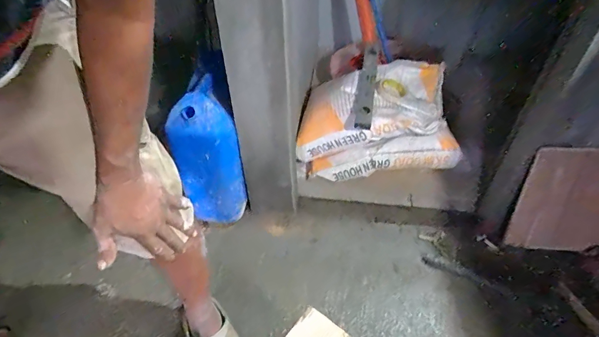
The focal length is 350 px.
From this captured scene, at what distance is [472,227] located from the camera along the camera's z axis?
1144 millimetres

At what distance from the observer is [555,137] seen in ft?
2.673

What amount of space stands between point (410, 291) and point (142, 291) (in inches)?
29.56

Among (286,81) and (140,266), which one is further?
(140,266)

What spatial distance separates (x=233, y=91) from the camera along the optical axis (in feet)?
2.744

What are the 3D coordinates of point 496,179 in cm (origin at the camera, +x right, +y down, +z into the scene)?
(60.5, 3.3, 107.8)

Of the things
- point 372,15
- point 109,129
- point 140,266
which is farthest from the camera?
point 372,15

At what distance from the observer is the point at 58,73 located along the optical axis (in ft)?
1.549

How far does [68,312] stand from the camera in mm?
954

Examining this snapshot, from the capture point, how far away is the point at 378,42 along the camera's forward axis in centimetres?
147.3

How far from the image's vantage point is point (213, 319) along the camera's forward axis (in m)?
0.854

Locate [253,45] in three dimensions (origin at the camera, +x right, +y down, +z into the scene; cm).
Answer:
(-10.0, -26.6, 75.9)

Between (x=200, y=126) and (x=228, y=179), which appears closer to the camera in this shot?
(x=200, y=126)

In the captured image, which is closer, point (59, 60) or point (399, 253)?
point (59, 60)

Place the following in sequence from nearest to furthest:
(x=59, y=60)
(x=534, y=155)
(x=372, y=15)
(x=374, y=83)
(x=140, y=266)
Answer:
(x=59, y=60) < (x=534, y=155) < (x=140, y=266) < (x=374, y=83) < (x=372, y=15)

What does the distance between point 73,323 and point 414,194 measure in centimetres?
108.8

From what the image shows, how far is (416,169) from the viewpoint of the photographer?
1.206m

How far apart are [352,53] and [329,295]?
1081 millimetres

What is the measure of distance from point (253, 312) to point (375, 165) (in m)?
0.610

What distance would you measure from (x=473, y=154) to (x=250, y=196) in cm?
72.0

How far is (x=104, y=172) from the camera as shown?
478mm

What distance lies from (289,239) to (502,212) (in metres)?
0.665

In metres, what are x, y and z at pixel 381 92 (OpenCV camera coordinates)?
(0.286, -0.263, 1.225)
